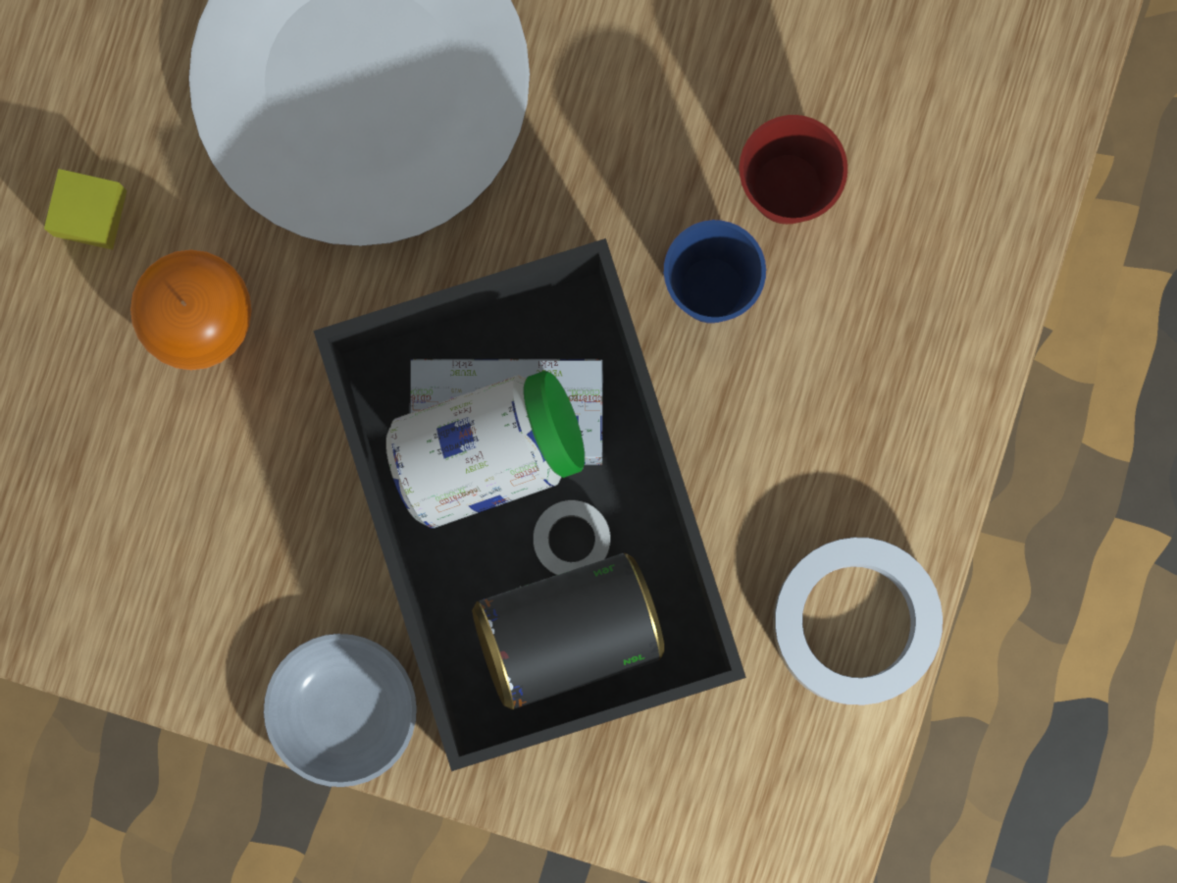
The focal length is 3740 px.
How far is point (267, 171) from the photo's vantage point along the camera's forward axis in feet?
8.365

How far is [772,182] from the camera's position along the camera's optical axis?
255.5cm

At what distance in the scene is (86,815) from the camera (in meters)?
3.161

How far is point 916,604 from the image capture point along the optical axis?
2490mm

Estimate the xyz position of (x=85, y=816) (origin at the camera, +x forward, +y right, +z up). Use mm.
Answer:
(3161, -425, -317)

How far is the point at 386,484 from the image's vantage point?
254.5cm

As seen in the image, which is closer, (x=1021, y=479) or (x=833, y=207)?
(x=833, y=207)

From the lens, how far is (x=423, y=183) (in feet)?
8.370

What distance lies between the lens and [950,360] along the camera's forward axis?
254.9cm

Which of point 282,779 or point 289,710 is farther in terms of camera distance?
point 282,779

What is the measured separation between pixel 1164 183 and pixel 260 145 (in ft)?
3.132

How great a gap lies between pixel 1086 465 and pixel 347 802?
687mm

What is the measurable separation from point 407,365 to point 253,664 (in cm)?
22.9

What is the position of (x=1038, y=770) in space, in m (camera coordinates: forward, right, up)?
(3.154, 0.379, -0.278)

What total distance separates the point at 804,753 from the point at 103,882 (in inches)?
33.52

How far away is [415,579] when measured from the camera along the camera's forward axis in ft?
8.334
